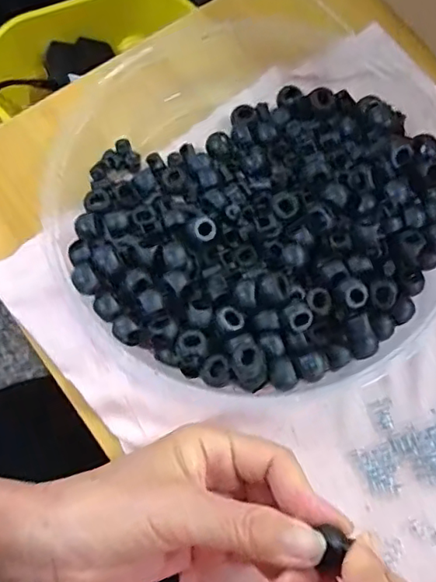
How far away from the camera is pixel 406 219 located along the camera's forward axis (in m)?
0.306

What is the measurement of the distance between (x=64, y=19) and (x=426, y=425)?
0.551m

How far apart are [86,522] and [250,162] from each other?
0.716 feet

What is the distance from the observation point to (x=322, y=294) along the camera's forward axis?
0.971ft

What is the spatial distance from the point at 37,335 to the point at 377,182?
8.41 inches

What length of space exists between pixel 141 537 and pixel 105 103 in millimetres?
256

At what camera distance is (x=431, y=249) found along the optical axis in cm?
30.4

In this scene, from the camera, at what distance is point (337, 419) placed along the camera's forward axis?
0.296m

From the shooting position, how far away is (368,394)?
299mm

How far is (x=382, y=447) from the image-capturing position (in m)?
0.291

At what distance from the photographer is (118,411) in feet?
0.980

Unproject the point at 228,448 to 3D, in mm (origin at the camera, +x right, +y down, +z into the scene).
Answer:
(5, 74, 256)

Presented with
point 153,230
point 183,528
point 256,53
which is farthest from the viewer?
point 256,53

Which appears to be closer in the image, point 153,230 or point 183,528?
point 183,528

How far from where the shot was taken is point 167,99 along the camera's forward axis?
1.199 ft

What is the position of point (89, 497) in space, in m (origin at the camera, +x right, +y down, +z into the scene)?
(-0.055, 0.090, 0.237)

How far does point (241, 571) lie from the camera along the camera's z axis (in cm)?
27.0

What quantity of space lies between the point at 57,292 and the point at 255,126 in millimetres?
160

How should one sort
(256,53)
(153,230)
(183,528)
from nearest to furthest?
(183,528)
(153,230)
(256,53)

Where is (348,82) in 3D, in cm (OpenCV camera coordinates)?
(9.1, -14.3, 37.4)
